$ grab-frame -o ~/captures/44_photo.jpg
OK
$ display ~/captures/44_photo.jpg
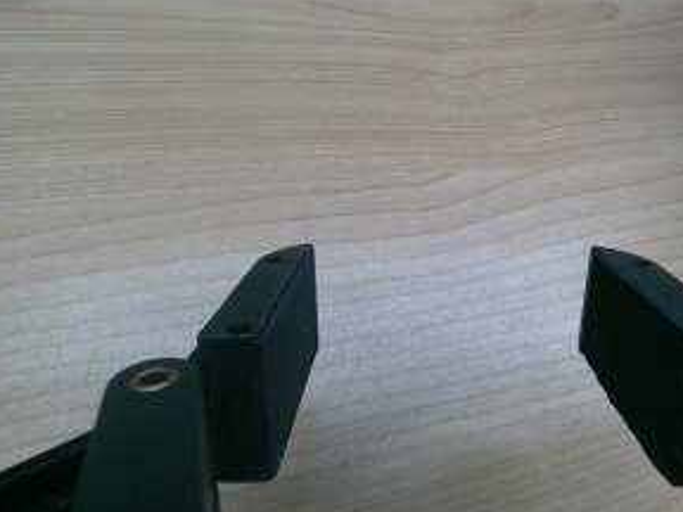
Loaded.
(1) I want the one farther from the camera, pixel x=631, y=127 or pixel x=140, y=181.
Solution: pixel x=631, y=127
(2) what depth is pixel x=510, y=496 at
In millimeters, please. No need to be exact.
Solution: 115 millimetres
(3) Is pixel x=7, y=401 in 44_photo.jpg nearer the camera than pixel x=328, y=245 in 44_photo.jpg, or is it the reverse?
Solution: pixel x=7, y=401 in 44_photo.jpg
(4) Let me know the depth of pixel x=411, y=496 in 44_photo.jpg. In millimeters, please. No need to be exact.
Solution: 115 millimetres
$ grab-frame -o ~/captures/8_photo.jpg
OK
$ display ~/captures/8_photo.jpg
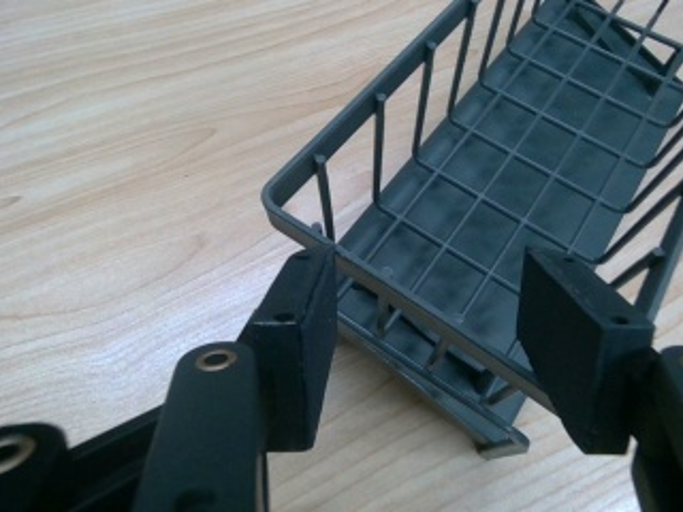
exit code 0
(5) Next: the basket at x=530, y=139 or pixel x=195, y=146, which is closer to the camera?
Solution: the basket at x=530, y=139
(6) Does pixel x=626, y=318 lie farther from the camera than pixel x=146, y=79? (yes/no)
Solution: no
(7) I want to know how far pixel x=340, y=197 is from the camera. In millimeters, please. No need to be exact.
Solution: 235 millimetres
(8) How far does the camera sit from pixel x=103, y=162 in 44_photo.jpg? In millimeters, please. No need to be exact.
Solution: 161 millimetres
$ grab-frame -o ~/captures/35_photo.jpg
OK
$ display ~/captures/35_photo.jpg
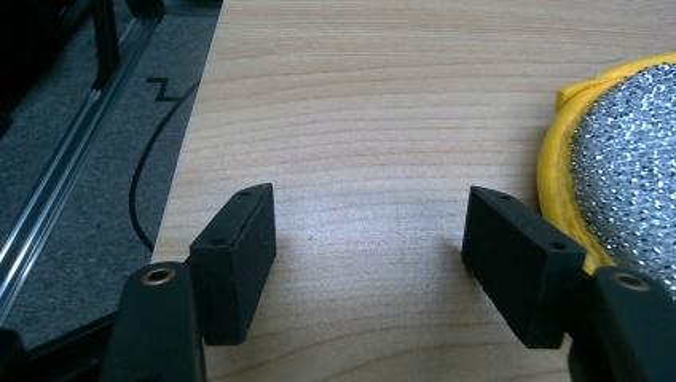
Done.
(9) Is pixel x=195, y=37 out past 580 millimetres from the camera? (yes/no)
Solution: yes
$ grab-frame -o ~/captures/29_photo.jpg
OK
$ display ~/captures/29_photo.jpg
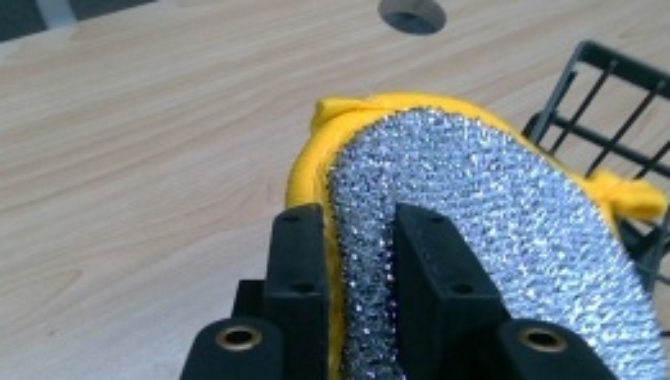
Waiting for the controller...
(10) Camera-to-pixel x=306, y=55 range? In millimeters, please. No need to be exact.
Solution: 368 millimetres
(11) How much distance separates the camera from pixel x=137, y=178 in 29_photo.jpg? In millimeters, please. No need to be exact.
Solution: 291 millimetres
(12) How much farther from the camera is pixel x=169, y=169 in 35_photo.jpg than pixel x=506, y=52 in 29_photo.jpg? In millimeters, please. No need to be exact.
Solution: 542 millimetres
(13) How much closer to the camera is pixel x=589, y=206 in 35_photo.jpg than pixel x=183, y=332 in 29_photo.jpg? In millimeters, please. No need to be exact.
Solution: 151 millimetres
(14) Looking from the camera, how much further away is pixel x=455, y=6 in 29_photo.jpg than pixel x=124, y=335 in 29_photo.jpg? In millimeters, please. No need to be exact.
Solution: 185 millimetres
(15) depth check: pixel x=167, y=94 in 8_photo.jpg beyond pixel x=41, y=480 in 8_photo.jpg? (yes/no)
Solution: yes
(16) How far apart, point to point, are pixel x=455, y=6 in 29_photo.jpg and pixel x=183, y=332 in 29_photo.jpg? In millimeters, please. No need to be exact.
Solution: 311 millimetres
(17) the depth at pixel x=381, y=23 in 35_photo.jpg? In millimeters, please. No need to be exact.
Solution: 168 millimetres
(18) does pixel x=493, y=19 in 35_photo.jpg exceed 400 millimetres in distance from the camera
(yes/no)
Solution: no
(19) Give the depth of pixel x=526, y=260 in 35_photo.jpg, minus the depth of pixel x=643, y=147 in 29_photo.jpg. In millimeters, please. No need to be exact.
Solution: -292 millimetres
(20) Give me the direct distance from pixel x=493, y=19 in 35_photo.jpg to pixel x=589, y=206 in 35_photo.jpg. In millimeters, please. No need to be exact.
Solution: 118 millimetres
